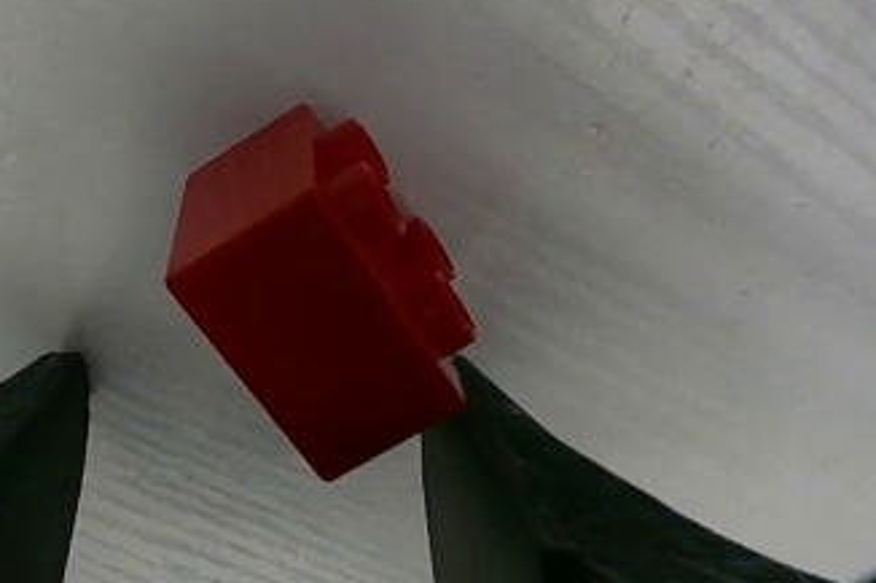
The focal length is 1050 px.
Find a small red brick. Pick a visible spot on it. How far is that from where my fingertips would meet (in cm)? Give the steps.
Where the fingertips would meet: at (246, 376), depth ≈ 14.9 cm
Small red brick: at (315, 286), depth ≈ 10.9 cm
Ahead = object depth - fingertip depth = 10.9 - 14.9 = -4.0 cm
Right of the fingertips ≈ 0.9 cm
Down from the fingertips ≈ -1.4 cm
Straight-line distance = √(ahead² + right² + down²) = √((-4.0)² + 0.9² + (-1.4)²) = 4.3 cm
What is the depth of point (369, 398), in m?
0.115
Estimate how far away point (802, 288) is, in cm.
14.5
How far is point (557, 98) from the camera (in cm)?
13.3
